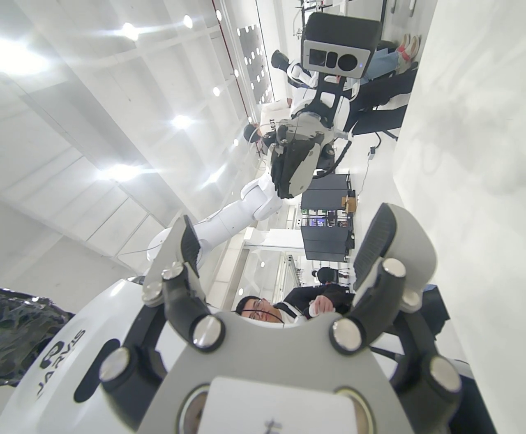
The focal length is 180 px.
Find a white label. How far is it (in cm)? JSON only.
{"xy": [238, 406], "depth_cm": 4.7}
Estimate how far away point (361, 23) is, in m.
0.161
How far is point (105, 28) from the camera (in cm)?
300.5
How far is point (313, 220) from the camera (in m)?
4.826
